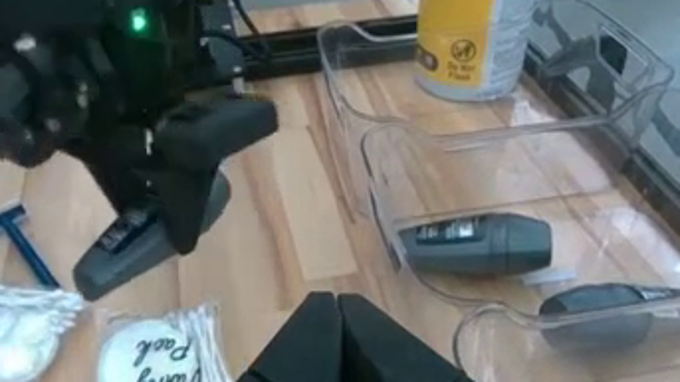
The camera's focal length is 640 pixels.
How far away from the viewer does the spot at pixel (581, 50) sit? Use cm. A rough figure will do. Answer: 66
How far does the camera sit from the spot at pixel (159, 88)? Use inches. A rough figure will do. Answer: 12
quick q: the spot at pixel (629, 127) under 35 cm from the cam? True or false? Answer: false
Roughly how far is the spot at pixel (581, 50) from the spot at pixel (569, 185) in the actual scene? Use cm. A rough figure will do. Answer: 17
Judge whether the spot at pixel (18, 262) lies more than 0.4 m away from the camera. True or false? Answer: true
